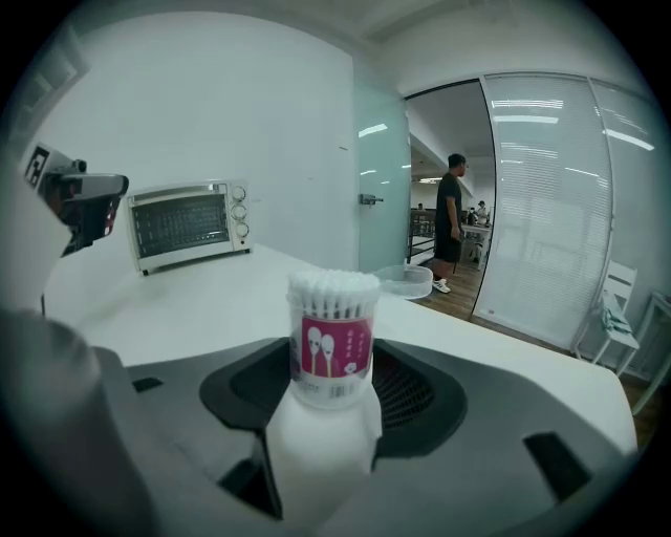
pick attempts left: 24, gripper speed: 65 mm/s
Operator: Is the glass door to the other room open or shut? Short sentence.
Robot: The glass door is open.
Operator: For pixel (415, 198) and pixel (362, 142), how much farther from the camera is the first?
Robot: 2.605 m
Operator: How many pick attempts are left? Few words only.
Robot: 24 pick attempts
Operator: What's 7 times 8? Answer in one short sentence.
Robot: 7 times 8 is 56.
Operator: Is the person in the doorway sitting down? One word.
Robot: No
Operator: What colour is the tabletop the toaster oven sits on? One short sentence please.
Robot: The tabletop is white.
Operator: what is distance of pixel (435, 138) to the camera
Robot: 2.218 m
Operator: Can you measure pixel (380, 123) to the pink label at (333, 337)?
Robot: 1.653 m
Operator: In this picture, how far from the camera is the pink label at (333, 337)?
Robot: 0.070 m
